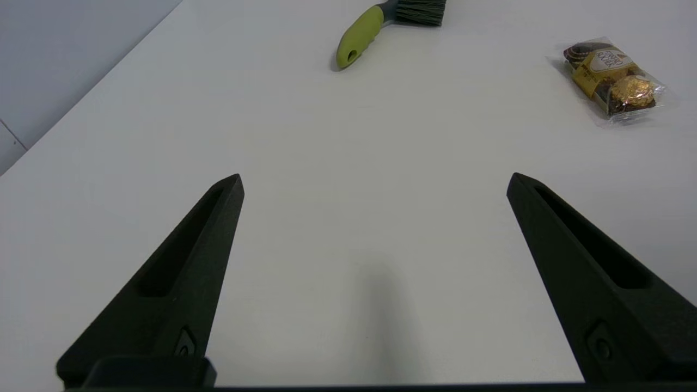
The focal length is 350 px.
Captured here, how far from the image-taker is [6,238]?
23.6 centimetres

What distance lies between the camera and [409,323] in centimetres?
19.4

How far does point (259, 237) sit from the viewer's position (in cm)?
23.4

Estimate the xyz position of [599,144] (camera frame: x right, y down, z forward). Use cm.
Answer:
(21.0, -4.8, 29.7)

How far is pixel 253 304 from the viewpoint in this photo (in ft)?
0.665

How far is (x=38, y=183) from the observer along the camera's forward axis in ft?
0.890

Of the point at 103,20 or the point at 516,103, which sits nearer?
the point at 516,103

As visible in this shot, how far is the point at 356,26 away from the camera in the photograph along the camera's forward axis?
39.4 centimetres

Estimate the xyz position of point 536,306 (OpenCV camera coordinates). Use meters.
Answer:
(0.104, 0.060, 0.199)

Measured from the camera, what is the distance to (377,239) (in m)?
0.231

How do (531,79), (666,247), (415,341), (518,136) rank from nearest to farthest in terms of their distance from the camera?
(415,341) → (666,247) → (518,136) → (531,79)

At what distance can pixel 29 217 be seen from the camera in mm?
248

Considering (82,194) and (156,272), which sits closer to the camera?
(156,272)

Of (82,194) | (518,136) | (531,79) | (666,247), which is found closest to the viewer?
(666,247)

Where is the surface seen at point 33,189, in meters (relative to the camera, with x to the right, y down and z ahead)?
(-0.247, -0.009, 0.268)

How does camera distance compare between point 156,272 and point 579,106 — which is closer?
point 156,272

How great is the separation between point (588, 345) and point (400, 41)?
0.426 meters

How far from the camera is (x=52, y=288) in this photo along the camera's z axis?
21.0 centimetres

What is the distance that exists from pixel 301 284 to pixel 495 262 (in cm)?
12.1

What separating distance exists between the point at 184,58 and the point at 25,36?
140mm

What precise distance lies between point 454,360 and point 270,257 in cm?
12.3

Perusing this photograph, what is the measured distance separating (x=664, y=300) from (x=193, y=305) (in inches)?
3.93

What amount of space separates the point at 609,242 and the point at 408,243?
0.147 meters
